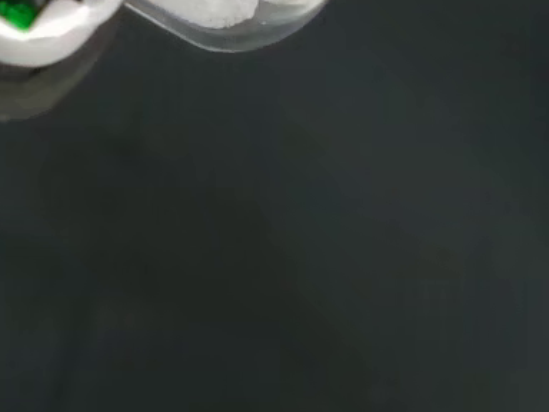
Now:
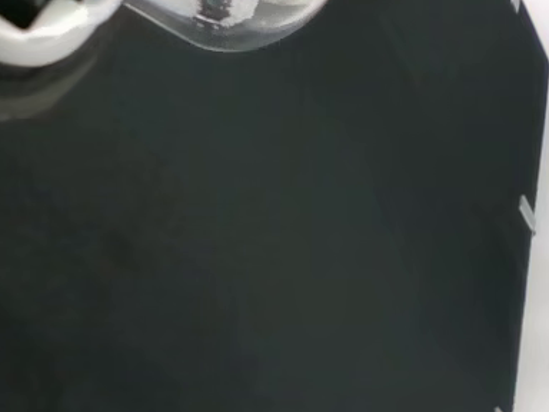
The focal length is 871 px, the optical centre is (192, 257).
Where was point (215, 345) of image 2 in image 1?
[250, 236]
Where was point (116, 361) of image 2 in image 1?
[145, 269]
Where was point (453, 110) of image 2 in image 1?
out of view
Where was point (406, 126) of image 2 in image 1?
out of view
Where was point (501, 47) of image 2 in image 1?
out of view
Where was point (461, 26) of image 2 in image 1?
out of view
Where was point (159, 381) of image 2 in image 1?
[195, 281]
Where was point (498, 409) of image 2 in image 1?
out of view
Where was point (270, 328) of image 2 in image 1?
[309, 208]
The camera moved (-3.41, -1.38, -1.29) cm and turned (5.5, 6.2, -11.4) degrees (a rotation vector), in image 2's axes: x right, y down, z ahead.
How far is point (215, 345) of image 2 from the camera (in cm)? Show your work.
Match in image 1: (250, 236)
Lens distortion: small
Without the rotation = (250, 236) rotated by (-5.5, -6.2, 11.4) degrees = (151, 322)
Disparity in x = 151 − 215 = -64 px
Pixels from centre = 151 − 192 = -41 px
Depth = (focal length × move right − pixels from centre × move ahead) ÷ disparity = (871 × (-3.41) − (-41) × (-1.29)) ÷ (-64) = (-2970.11 − 52.89) ÷ (-64) = -3023 ÷ (-64) = 47.2 cm
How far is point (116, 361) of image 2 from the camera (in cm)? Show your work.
Match in image 1: (145, 269)
Lens distortion: small
Without the rotation = (145, 269) rotated by (-5.5, -6.2, 11.4) degrees = (40, 334)
Disparity in x = 40 − 116 = -76 px
Pixels from centre = 40 − 192 = -152 px
Depth = (focal length × move right − pixels from centre × move ahead) ÷ disparity = (871 × (-3.41) − (-152) × (-1.29)) ÷ (-76) = (-2970.11 − 196.08) ÷ (-76) = -3166.19 ÷ (-76) = 41.7 cm
